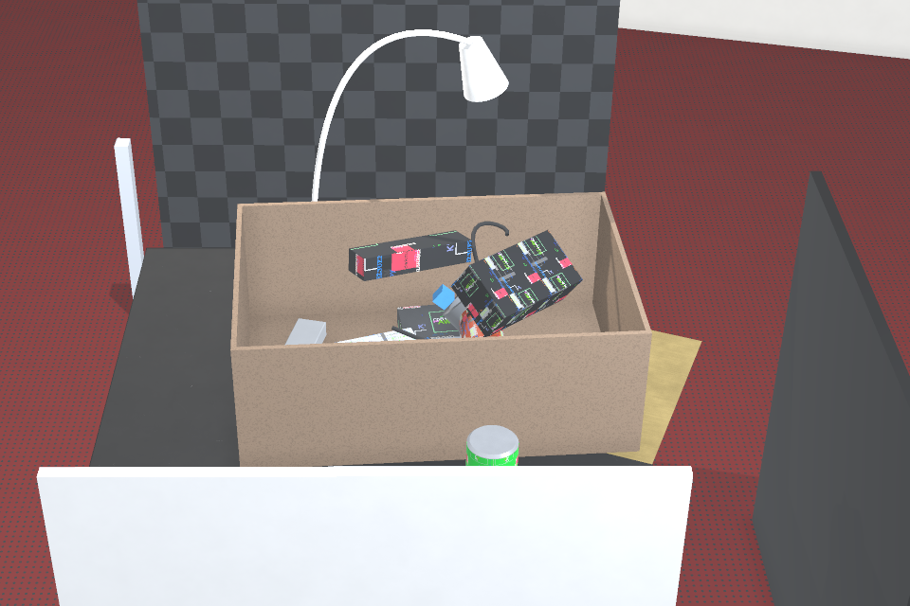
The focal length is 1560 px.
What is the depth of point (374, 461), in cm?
232.5
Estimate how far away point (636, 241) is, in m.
4.119
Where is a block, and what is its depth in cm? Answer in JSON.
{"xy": [443, 296], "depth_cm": 254.3}
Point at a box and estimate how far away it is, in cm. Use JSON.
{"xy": [516, 283], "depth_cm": 234.2}
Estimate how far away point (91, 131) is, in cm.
457.3
